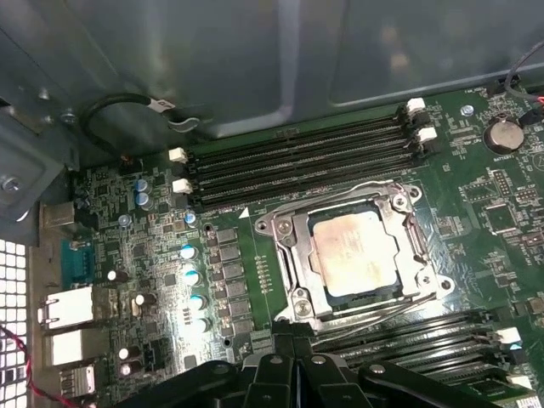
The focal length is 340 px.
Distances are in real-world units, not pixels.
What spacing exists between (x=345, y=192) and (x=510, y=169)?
106mm

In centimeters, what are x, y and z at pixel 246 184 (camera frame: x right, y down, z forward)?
(-1.6, -1.4, 21.0)

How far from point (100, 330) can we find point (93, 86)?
12.7 centimetres

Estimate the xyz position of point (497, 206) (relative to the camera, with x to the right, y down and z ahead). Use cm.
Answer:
(13.7, -0.1, 20.2)

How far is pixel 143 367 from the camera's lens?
0.581 ft

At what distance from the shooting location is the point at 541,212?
200mm

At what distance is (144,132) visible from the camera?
19.9 cm

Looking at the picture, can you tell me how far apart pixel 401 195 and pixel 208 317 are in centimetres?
13.4

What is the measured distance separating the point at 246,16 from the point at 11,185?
0.125m

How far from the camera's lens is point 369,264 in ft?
0.616

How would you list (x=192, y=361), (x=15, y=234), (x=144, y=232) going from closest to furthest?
1. (x=15, y=234)
2. (x=192, y=361)
3. (x=144, y=232)

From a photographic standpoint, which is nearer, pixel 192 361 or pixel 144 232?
pixel 192 361

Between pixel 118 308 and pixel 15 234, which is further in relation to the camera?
pixel 118 308

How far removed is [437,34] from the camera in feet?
0.564

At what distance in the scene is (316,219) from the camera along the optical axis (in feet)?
0.652

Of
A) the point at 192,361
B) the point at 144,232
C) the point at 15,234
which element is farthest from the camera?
the point at 144,232

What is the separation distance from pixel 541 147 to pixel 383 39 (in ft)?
0.433

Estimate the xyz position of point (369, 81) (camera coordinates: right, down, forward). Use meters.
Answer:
(0.058, -0.076, 0.199)

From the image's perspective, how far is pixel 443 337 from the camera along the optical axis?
181mm

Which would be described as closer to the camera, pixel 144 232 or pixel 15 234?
pixel 15 234

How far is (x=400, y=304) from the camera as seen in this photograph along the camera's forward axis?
18.6cm

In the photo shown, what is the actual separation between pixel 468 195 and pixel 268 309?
14.0 centimetres

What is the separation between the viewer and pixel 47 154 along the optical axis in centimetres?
15.6
